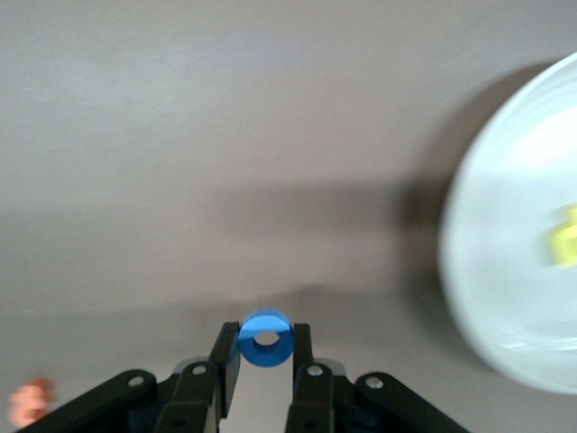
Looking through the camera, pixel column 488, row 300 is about 8 inches away.
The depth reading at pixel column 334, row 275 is 8 inches.
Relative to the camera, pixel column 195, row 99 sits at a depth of 7 inches.
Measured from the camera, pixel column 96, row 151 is 8 inches away.
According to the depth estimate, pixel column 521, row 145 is 8 inches from the camera.
